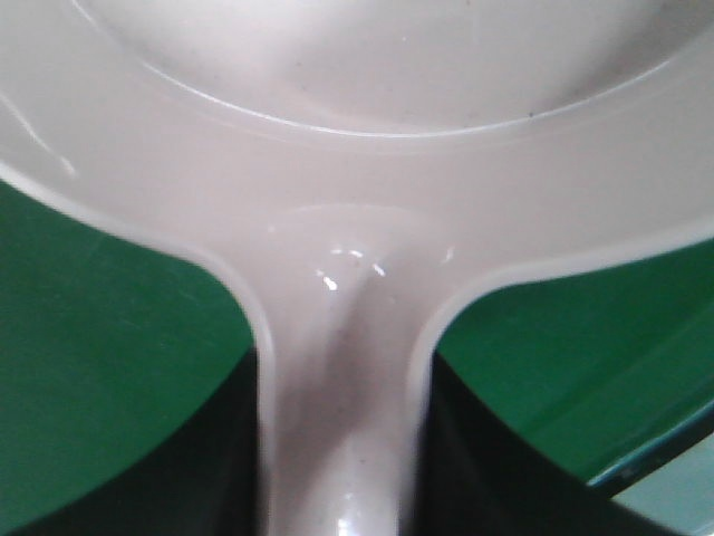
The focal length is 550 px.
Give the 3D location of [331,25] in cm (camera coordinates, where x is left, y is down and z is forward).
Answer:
(0.2, -4.5, 11.4)

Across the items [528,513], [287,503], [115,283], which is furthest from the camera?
[115,283]

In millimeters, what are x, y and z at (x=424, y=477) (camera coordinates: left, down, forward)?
(-11, 30, 70)

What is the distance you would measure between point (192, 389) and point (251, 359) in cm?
14.5

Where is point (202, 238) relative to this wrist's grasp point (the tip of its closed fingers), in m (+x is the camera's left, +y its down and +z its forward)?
(0.032, -0.031, 0.006)

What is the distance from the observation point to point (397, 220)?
11.8cm

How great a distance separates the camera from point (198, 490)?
7.6 cm

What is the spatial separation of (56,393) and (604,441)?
8.52 inches

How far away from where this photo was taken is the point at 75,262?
0.672ft

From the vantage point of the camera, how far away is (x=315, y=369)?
101mm

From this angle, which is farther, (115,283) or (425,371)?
(115,283)

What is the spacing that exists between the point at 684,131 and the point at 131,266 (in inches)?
7.15

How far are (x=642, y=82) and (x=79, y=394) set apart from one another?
23.2 centimetres

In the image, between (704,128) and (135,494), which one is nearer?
(135,494)

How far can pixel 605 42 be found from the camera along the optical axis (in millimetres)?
109

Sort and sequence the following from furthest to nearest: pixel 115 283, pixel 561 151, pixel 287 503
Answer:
1. pixel 115 283
2. pixel 561 151
3. pixel 287 503

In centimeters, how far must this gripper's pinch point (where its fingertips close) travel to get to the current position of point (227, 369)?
11.9

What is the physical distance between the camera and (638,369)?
0.205 meters

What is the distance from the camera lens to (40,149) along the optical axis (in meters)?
0.119

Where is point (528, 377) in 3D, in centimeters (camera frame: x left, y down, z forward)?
(-7.3, 5.2, 21.3)

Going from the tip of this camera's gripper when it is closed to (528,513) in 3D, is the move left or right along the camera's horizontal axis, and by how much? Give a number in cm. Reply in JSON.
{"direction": "right", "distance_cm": 2.1}

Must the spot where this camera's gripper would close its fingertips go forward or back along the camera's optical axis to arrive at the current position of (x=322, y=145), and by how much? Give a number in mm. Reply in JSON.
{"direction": "forward", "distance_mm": 28}

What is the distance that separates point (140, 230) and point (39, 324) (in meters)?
0.126

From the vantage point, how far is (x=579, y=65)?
5.19 inches

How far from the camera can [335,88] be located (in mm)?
123

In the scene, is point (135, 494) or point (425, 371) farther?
point (425, 371)

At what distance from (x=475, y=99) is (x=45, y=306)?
17.9cm
